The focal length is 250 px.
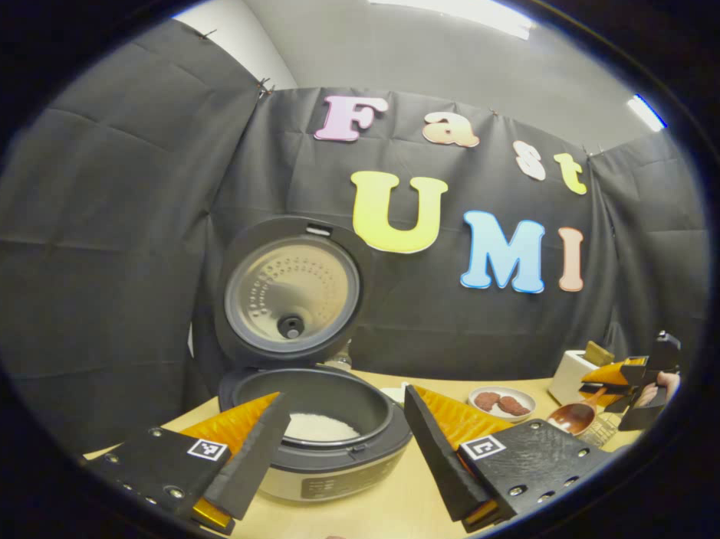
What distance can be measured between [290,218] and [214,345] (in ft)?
2.475

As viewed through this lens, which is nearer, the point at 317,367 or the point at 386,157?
the point at 317,367

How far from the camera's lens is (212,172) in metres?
0.761

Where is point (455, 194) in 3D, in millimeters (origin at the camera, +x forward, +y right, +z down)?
(869, 375, -336)

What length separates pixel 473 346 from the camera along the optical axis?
2.651 ft

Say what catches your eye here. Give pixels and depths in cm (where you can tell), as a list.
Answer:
- wooden spoon (572, 416)
- white toaster (572, 374)
- rice cooker (315, 422): 34.0 cm
- wooden table (384, 514)
- small plate (503, 403): 51.4 cm

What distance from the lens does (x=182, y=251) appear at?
2.179ft

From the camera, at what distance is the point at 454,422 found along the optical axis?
0.091 metres

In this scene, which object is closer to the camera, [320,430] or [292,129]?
[320,430]

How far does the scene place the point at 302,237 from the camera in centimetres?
32.6

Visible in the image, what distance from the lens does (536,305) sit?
810mm

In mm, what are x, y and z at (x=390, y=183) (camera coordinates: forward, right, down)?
(888, 121, -378)

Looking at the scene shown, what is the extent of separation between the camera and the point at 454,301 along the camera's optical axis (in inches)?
32.55

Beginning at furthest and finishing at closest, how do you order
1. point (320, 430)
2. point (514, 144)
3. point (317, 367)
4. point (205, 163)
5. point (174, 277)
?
point (514, 144)
point (205, 163)
point (174, 277)
point (317, 367)
point (320, 430)

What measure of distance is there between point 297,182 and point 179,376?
930mm

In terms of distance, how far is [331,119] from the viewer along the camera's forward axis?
36.83 inches

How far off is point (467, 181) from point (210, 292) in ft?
3.633

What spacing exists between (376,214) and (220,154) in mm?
710
